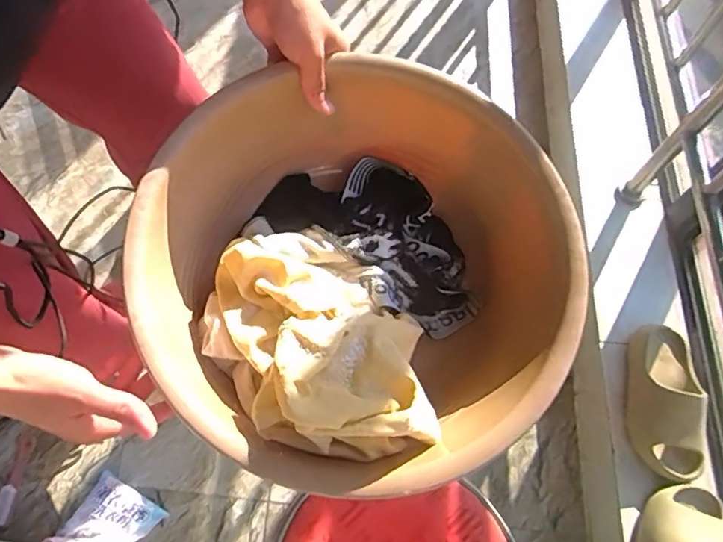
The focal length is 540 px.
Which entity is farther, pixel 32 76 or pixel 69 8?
pixel 32 76

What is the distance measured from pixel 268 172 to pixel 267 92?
0.316 feet

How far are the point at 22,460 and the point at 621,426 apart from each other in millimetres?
1119

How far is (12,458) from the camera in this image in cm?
101.2

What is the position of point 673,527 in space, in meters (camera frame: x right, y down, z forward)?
(0.473, 0.391, 0.873)

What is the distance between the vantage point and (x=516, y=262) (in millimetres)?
550

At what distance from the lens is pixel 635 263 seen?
1.180 metres

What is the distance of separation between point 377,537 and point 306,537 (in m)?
0.080

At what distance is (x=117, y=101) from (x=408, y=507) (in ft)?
1.970

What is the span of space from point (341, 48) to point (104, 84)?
0.326 metres

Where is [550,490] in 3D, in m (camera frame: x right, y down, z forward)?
(0.352, 0.412, 1.052)

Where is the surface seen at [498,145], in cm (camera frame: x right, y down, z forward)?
(12.0, -11.0, 49.1)

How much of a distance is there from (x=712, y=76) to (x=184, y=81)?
1.223 meters

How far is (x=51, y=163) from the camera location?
4.252ft

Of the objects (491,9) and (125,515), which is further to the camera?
(491,9)

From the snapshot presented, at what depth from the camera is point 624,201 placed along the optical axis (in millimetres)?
1218

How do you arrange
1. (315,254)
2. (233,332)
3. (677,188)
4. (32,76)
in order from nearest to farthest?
(233,332) → (315,254) → (32,76) → (677,188)

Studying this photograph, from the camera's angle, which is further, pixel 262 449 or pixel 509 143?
pixel 509 143

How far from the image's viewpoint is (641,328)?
1.053m

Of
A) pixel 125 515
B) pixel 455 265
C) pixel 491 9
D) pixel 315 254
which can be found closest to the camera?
pixel 315 254

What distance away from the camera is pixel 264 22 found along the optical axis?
0.459 m

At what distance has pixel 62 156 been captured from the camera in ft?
4.307

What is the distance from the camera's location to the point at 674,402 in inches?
36.99
